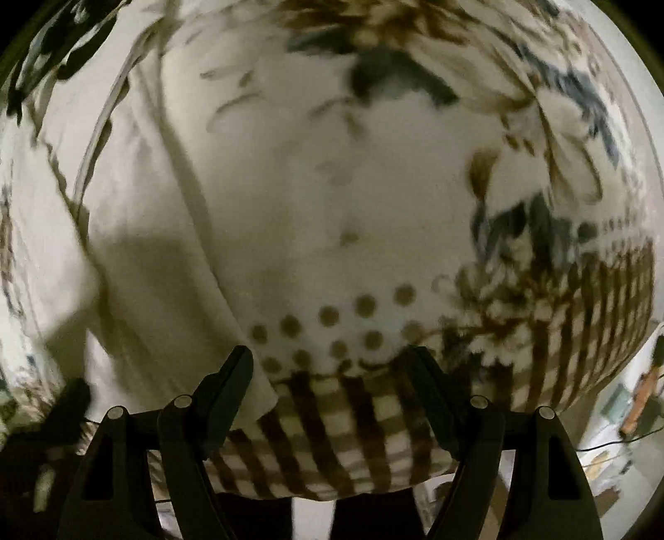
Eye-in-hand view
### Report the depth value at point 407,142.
That's 9.6 cm.

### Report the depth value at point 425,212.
That's 10.1 cm.

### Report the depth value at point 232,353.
That's 10.7 cm.

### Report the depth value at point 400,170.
That's 9.8 cm.

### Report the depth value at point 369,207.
That's 10.1 cm.

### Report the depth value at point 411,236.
That's 10.2 cm.

